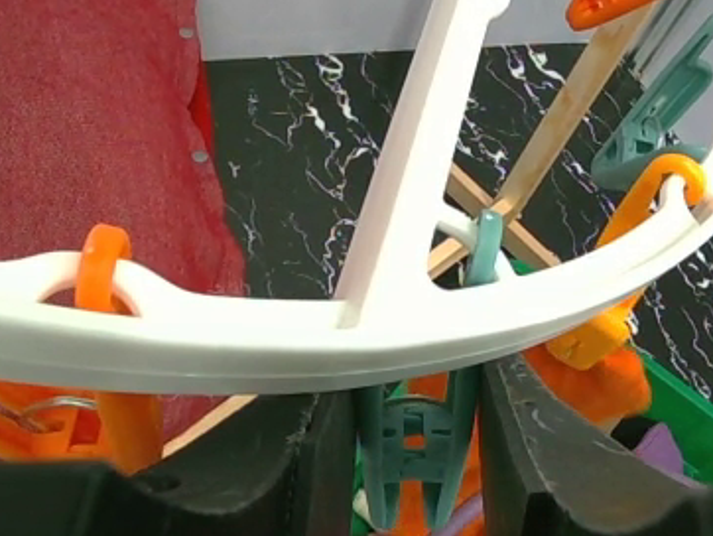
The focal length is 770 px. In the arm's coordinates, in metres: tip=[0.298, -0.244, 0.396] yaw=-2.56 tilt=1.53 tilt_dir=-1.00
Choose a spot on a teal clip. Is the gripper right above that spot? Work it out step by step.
Teal clip: at (422, 452)
Going straight down, the gripper lands at: (424, 351)
Gap right in the picture ≈ -0.001 m
Gap up in the picture ≈ -0.022 m
Picture right, in the arm's axes = (cos(yaw), sin(yaw)) = (cos(-2.56), sin(-2.56)) = (-0.836, -0.549)
Picture up, in the arm's axes = (-sin(yaw), cos(yaw)) = (0.549, -0.836)
Move = gap right × picture right + gap up × picture up = -0.001 × (-0.836, -0.549) + (-0.022) × (0.549, -0.836) = (-0.011, 0.019) m
Target = tip + move = (0.298, -0.244) + (-0.011, 0.019) = (0.287, -0.225) m
Distance to move = √((-0.011)² + 0.019²) = 0.022 m
Lined up (within 0.02 m)? 0.022 ≥ 0.02, so no
